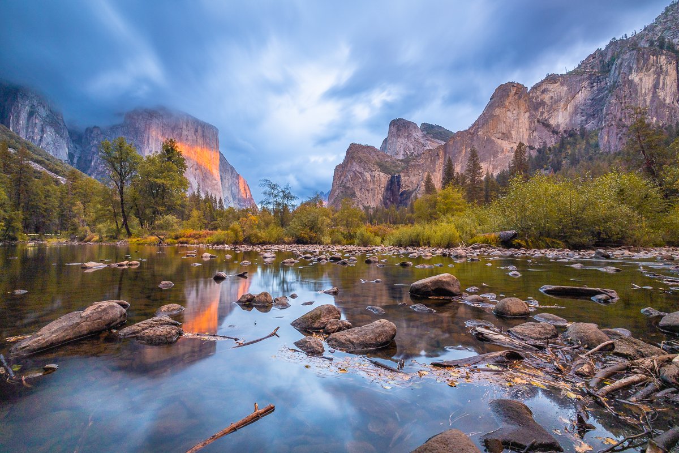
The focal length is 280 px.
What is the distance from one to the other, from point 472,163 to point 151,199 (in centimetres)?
6952

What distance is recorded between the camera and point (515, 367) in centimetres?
355

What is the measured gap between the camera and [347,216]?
135 feet

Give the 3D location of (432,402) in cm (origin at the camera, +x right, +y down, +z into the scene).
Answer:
(92, 175, 278)

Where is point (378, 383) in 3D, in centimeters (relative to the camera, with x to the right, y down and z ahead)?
(44, 180, 322)

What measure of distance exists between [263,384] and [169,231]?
134 feet

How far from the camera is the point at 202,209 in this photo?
79625 mm

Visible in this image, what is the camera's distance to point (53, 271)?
11609 mm

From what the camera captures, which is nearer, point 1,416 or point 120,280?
point 1,416

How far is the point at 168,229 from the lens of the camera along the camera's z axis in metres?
37.4

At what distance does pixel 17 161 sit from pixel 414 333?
229 ft

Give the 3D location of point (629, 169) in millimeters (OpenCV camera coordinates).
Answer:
(36444, -7147, 35250)

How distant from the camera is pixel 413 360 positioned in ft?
12.6

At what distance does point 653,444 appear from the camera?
1946 mm

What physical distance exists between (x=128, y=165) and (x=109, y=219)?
9.95m

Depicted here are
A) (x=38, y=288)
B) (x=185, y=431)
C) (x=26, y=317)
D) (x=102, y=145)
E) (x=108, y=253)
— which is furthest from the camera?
(x=102, y=145)

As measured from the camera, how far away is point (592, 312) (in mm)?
6156

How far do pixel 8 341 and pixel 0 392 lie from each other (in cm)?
204

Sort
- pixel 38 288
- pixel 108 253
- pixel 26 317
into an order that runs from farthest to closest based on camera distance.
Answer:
pixel 108 253 → pixel 38 288 → pixel 26 317

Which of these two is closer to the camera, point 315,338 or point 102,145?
point 315,338

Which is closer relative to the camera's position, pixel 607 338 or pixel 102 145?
pixel 607 338

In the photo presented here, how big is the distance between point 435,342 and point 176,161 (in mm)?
46693

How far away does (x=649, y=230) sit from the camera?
23.3 metres
